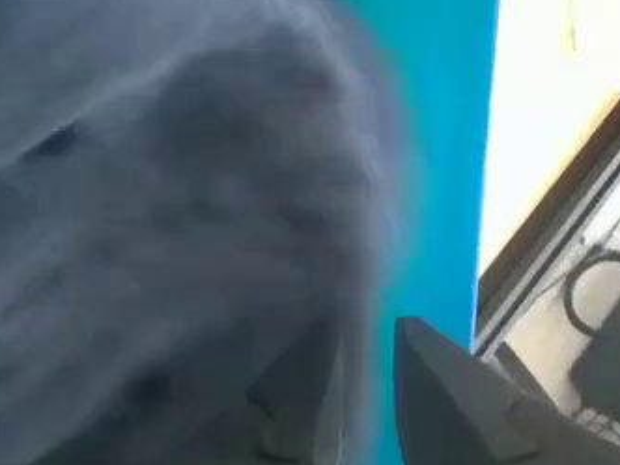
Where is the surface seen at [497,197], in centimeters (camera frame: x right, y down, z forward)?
(9.4, -1.8, 30.1)

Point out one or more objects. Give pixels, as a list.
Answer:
- grey-blue hat [42, 180]

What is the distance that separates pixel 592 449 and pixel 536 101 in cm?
26.4

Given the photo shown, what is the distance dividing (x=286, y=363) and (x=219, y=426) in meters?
0.020

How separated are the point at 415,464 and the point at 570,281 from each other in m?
1.940

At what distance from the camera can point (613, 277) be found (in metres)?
1.997

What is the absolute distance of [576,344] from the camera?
200.4 centimetres

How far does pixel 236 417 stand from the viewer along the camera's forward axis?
6.7 centimetres

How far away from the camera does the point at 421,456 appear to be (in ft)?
0.286

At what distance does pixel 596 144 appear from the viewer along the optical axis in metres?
0.331

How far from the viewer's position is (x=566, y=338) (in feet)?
6.414

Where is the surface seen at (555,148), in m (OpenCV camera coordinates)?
(0.130, -0.044, 0.318)

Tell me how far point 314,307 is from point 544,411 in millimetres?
64

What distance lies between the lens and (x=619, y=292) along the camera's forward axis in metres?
2.055

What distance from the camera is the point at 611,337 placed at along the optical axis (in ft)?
6.656
